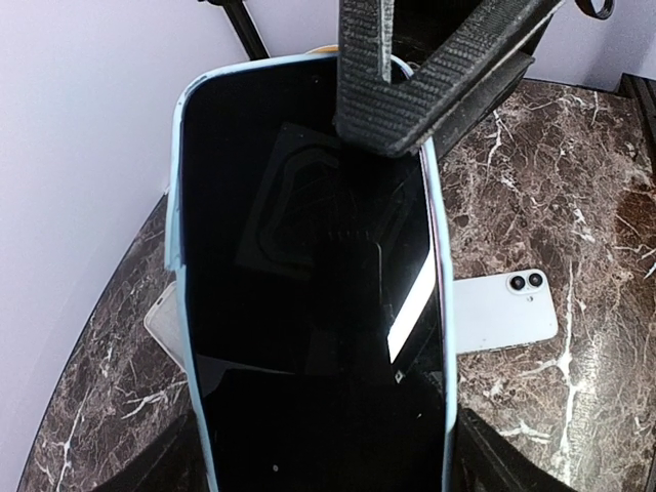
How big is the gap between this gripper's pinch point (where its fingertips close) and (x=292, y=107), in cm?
9.4

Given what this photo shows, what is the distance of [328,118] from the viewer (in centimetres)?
9.4

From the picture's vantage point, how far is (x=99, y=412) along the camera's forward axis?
362mm

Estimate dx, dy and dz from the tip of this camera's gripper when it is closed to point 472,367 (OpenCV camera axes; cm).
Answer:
(12.9, 4.9, 17.9)

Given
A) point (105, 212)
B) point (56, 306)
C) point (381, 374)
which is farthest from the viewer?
point (105, 212)

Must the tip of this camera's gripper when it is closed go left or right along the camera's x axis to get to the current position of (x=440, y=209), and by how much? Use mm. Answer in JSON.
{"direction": "right", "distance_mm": 30}

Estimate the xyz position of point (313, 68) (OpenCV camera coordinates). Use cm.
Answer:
(-0.2, -5.3, 9.5)

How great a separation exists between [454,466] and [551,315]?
0.810ft

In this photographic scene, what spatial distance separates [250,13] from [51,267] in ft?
2.04

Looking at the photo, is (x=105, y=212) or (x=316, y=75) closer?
(x=316, y=75)

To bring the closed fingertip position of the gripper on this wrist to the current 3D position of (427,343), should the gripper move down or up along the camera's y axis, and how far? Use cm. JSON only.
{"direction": "up", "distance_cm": 2.9}

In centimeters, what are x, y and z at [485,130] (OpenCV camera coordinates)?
(21.5, -15.1, 40.6)

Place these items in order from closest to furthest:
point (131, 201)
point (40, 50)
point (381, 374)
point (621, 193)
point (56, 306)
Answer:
point (381, 374)
point (621, 193)
point (40, 50)
point (56, 306)
point (131, 201)

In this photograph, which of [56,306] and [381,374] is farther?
[56,306]

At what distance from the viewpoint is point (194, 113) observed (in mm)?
96

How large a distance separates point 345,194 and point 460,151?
367mm

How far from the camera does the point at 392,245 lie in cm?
9.0

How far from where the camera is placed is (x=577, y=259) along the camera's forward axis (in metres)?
0.28

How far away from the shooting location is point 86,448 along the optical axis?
0.34 metres

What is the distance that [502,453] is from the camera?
0.06 meters

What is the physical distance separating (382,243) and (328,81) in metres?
0.05

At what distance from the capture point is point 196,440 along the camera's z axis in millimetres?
82

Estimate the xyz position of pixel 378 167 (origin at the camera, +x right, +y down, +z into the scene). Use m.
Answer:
(0.016, -0.021, 0.091)

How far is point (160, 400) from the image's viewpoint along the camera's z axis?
0.35 metres

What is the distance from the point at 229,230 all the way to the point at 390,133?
0.161 ft

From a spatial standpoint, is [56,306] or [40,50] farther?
[56,306]

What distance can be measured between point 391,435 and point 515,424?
0.22 metres
